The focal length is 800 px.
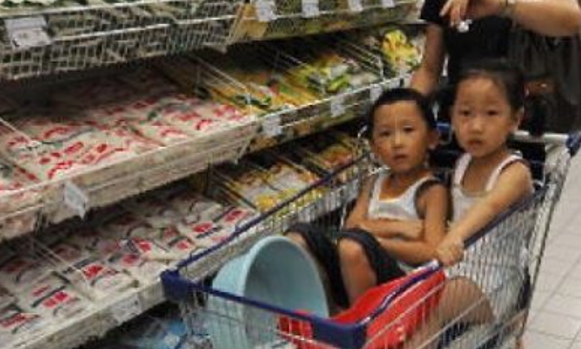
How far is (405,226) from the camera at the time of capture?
213cm

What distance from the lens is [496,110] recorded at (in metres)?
2.02

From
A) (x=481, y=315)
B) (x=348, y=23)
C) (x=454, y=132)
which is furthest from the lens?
(x=348, y=23)

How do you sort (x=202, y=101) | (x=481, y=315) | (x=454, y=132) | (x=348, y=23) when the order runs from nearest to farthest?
(x=481, y=315) → (x=454, y=132) → (x=202, y=101) → (x=348, y=23)

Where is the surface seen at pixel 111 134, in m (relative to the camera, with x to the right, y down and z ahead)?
(-0.50, -0.11, 2.22)

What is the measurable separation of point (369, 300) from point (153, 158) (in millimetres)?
767

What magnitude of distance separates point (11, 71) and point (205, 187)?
1.19 meters

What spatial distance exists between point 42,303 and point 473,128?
117cm

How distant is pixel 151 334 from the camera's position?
8.15 feet

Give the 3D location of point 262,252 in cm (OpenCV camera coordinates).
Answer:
(-6, 16, 167)

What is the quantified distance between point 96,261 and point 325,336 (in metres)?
1.08

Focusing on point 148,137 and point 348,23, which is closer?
point 148,137

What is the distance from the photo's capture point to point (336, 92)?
123 inches

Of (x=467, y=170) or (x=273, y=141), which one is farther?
(x=273, y=141)

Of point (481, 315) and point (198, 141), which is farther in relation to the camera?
point (198, 141)

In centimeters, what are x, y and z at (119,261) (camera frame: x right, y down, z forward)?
(-49, 25, 227)

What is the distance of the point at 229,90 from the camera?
2.68 meters

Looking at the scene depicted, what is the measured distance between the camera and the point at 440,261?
1.66 meters

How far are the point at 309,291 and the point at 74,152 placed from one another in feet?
2.43

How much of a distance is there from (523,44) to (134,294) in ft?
4.15

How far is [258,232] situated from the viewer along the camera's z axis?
1.89 metres

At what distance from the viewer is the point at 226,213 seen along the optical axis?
2712 millimetres

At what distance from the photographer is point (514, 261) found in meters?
1.95
